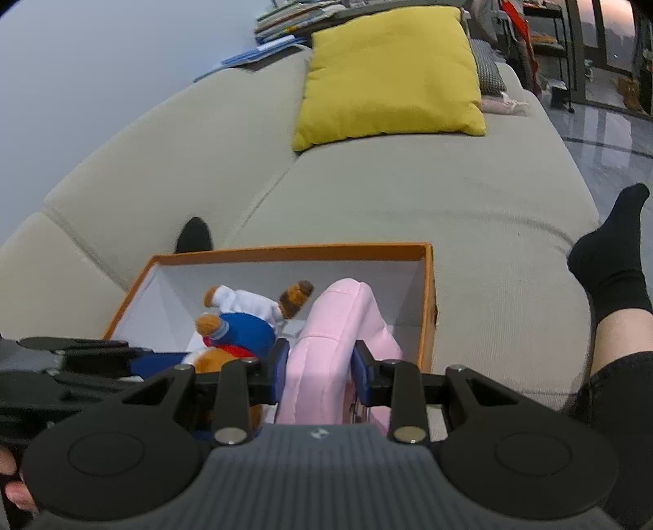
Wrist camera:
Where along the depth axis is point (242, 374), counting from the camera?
8.1 centimeters.
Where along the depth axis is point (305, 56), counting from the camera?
78.7 centimeters.
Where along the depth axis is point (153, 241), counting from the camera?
43.3 centimeters.
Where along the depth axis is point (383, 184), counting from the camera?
46.9 centimeters.
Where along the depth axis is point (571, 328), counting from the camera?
23.5 centimeters.
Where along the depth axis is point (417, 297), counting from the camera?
23.6 centimeters.
